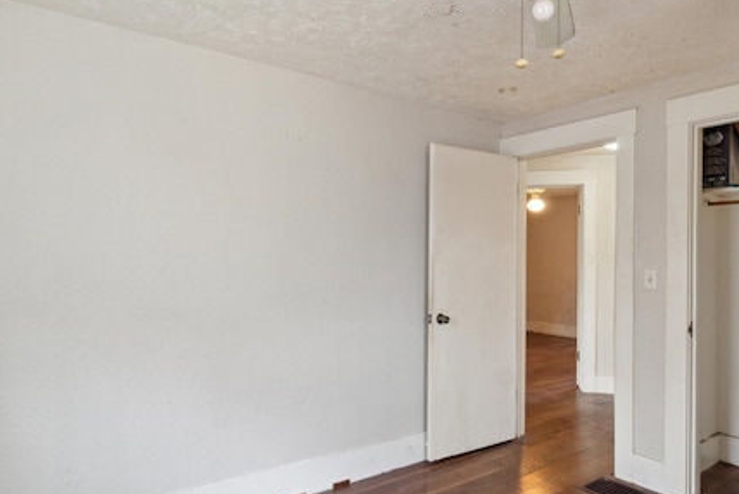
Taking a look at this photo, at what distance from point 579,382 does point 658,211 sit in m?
2.84

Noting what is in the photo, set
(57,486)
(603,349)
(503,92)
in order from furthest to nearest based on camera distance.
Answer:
(603,349)
(503,92)
(57,486)

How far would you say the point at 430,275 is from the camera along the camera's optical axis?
10.1 ft

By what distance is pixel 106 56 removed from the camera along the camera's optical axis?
2.22 meters

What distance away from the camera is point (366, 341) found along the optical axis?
9.60 ft

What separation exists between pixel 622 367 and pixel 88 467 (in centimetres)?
282

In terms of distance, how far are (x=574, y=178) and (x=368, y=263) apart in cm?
318

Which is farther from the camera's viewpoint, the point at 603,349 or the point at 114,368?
the point at 603,349

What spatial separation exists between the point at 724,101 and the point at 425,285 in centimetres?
187

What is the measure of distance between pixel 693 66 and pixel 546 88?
73 cm

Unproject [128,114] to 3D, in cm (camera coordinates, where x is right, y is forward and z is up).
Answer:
(-107, 226, 58)

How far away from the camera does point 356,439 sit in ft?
9.38

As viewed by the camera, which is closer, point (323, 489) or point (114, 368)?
point (114, 368)

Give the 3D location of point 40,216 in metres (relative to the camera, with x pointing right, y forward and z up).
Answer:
(-1.34, 2.06, 0.12)

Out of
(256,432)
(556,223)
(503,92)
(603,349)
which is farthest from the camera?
(556,223)

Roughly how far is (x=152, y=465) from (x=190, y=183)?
4.34 ft

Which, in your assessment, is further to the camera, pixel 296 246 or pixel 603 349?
pixel 603 349

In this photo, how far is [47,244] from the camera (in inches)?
81.4

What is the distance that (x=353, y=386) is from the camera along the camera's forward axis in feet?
9.39

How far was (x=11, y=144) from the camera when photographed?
2.02m

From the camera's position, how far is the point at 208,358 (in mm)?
2401

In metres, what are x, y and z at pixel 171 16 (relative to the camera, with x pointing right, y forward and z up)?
(-0.82, 2.14, 0.96)

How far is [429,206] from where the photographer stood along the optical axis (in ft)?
10.3
